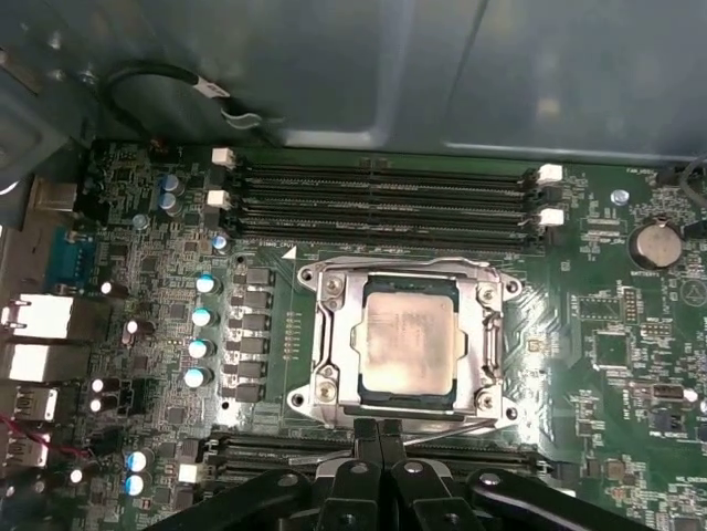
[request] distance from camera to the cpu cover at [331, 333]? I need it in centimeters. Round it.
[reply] 19 centimeters.
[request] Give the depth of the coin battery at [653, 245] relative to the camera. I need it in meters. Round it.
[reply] 0.20 meters.
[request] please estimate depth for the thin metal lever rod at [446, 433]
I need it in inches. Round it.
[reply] 7 inches.
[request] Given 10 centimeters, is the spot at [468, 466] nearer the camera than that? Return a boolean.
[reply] False
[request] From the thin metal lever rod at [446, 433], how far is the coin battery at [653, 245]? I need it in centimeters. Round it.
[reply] 13 centimeters.
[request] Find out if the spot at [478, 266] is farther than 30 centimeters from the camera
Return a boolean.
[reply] False
